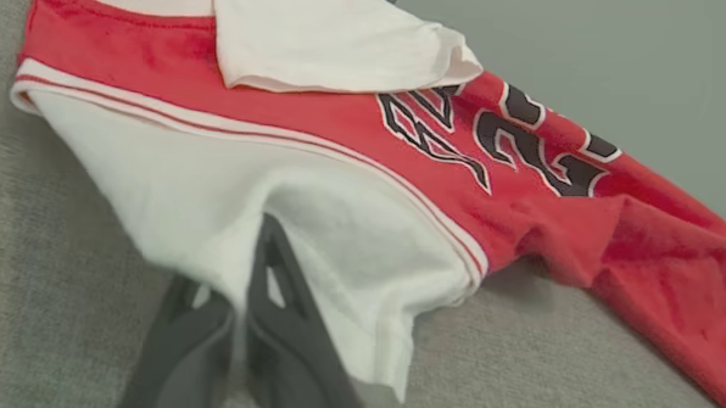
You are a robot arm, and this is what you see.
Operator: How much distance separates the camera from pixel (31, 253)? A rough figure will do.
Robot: 0.14 m
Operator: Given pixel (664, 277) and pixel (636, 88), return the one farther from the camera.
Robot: pixel (636, 88)
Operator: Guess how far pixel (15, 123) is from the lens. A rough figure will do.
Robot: 0.16 m
